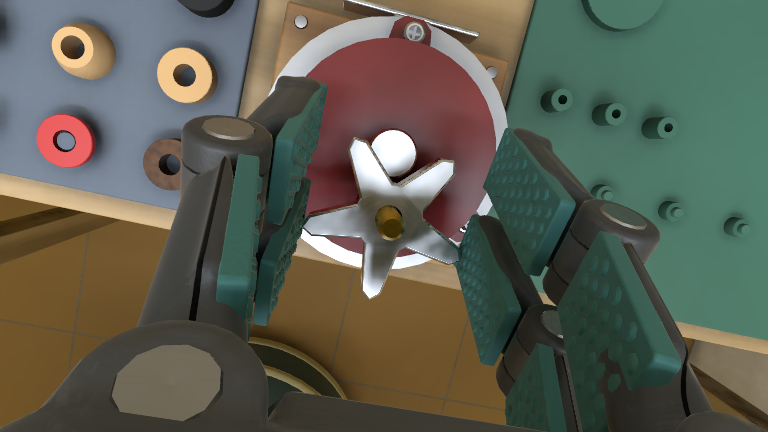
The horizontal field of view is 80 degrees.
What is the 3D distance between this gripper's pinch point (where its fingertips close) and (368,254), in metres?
0.03

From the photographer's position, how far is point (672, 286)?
1.073 feet

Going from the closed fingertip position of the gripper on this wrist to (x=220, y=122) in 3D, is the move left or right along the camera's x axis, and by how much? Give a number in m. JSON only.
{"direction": "left", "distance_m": 0.034}

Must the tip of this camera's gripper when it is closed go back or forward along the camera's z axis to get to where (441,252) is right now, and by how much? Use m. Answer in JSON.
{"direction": "forward", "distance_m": 0.020}

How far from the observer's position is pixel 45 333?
41.66 inches

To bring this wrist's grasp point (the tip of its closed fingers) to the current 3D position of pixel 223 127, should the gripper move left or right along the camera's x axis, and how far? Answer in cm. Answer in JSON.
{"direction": "left", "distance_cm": 3.3}

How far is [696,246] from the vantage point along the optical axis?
0.32 meters

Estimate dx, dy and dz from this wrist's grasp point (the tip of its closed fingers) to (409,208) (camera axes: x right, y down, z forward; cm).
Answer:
(0.4, 0.0, 1.7)

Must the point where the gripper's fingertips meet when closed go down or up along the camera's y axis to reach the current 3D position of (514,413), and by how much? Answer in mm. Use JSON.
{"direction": "down", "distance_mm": 46}

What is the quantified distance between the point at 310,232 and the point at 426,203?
0.04 meters

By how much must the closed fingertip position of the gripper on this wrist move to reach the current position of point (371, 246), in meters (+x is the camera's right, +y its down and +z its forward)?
(-0.008, 0.012, 0.018)

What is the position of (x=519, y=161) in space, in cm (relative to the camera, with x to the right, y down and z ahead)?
(3.5, -1.4, 12.0)

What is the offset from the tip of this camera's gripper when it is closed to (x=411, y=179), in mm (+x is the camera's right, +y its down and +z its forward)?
(5, -9, 15)

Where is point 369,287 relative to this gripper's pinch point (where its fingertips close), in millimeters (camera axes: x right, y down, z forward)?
(-9, 25, 20)

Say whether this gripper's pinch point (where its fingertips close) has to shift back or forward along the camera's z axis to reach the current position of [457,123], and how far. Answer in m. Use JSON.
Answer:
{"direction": "forward", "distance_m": 0.048}

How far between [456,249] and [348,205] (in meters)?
0.04

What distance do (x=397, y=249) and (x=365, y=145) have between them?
1.36 inches

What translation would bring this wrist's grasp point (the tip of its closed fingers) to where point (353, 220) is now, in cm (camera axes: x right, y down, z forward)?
(-1.4, 0.4, 1.6)

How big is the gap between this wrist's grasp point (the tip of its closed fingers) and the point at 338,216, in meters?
0.02

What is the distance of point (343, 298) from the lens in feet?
3.60
